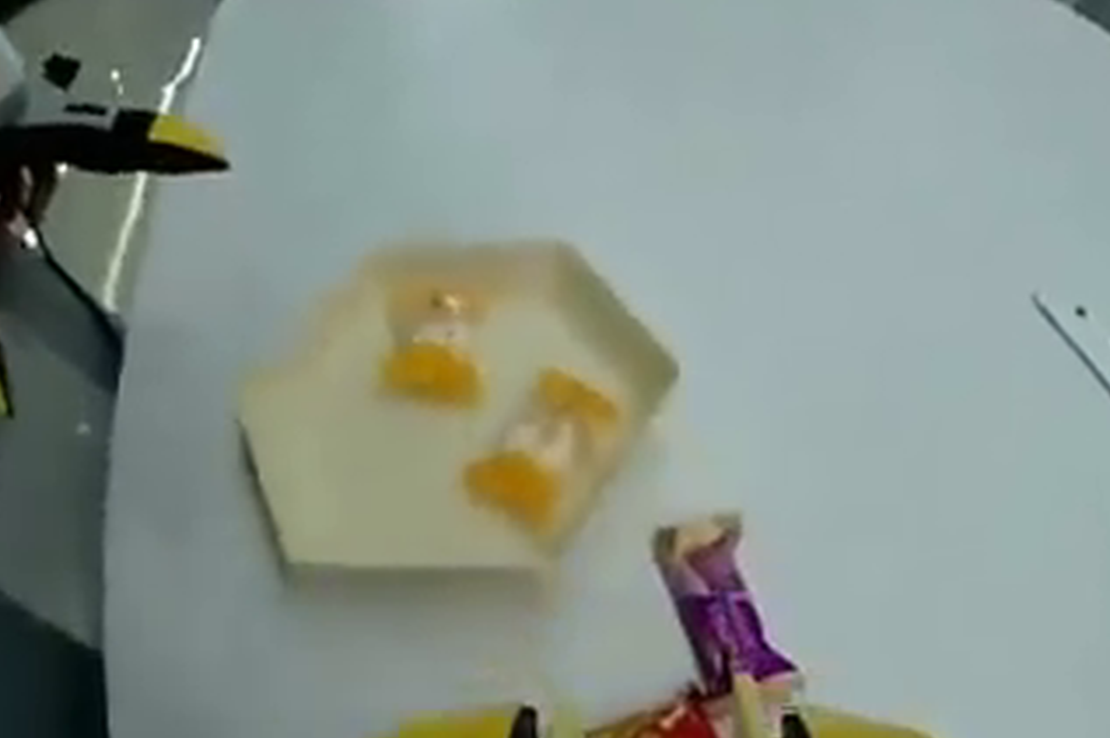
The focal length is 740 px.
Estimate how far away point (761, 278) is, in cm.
44.6
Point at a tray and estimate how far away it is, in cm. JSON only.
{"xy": [355, 463], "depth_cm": 33.8}
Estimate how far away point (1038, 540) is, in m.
0.33
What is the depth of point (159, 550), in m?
0.30
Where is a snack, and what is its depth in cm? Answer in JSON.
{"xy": [565, 424], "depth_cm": 33.9}
